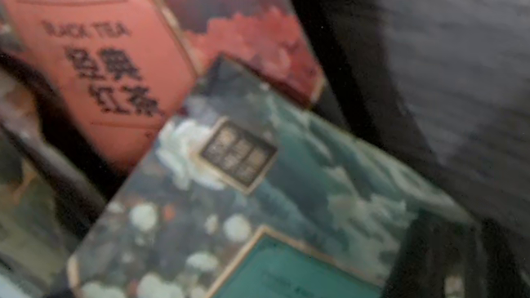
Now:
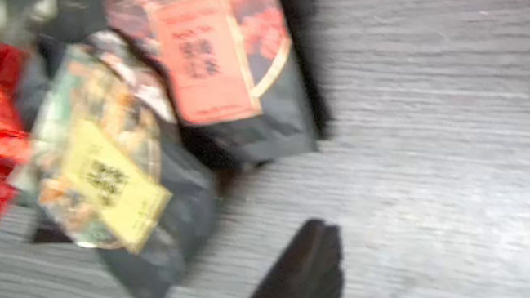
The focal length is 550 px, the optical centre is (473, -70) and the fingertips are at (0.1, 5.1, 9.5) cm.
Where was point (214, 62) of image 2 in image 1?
[146, 94]
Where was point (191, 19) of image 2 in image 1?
[74, 2]
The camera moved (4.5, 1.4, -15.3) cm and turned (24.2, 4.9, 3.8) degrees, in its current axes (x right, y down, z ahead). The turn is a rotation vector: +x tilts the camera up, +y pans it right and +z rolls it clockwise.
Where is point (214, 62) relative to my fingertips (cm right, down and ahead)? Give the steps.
Match in image 1: (146, 94)
Lens distortion: small
Corrected for the turn = (146, 94) rotated by (-24.2, -4.9, -3.8) degrees = (-6, 466)
Shift in y = 466 - 62 = 404 px
Pixels from centre = 466 - (-70) = 536 px
Depth = (focal length × move down - pixels from centre × move ahead) / shift = (550 × 1.4 - 536 × (-15.3)) / 404 = (770 - (-8200.8)) / 404 = 8970.8 / 404 = 22.2 cm
Right of the camera ≈ -10.5 cm
Down from the camera ≈ 5.0 cm
From the fingertips = (right, down, depth) - fingertips = (-10.5, 5.0, 22.2) - (0.1, 5.1, 9.5) = (-10.6, -0.1, 12.7) cm
Between the fingers? no
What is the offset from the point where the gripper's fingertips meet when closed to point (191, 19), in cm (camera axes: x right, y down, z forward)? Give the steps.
Match in image 1: (74, 2)
Lens distortion: small
Corrected for the turn = (74, 2) rotated by (-24.2, -4.9, -3.8) degrees = (-73, 326)
Shift in y = 326 - 19 = 307 px
Pixels from centre = 326 - (-70) = 396 px
Depth = (focal length × move down - pixels from centre × move ahead) / shift = (550 × 1.4 - 396 × (-15.3)) / 307 = (770 - (-6058.8)) / 307 = 6828.8 / 307 = 22.2 cm
Right of the camera ≈ -11.4 cm
Down from the camera ≈ 3.3 cm
From the fingertips = (right, down, depth) - fingertips = (-11.4, 3.3, 22.2) - (0.1, 5.1, 9.5) = (-11.5, -1.8, 12.7) cm
Between the fingers? no
